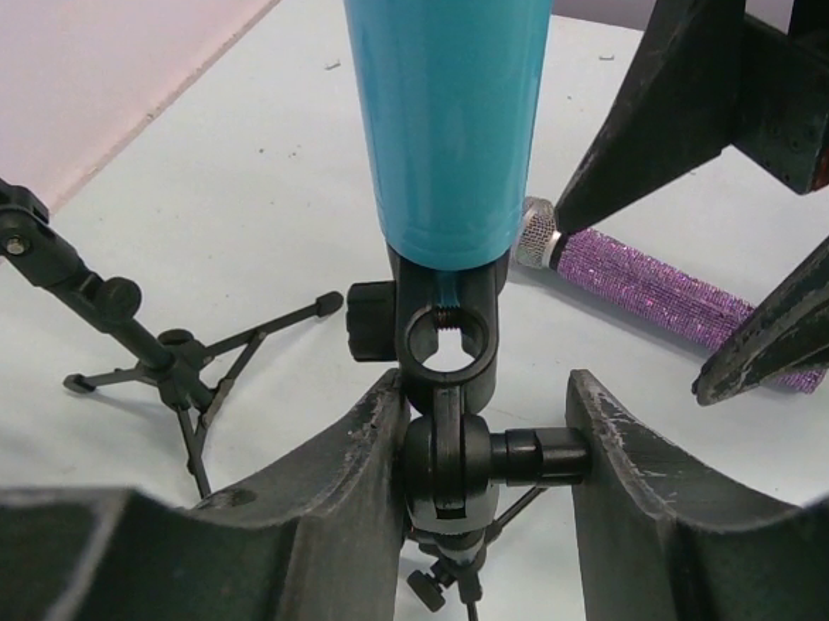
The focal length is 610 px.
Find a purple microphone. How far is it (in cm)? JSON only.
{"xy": [661, 300], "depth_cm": 40.1}
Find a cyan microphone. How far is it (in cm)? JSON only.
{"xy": [449, 109], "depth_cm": 9.5}
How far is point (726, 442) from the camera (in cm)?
37.7
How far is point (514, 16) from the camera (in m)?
0.086
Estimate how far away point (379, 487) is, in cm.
9.3
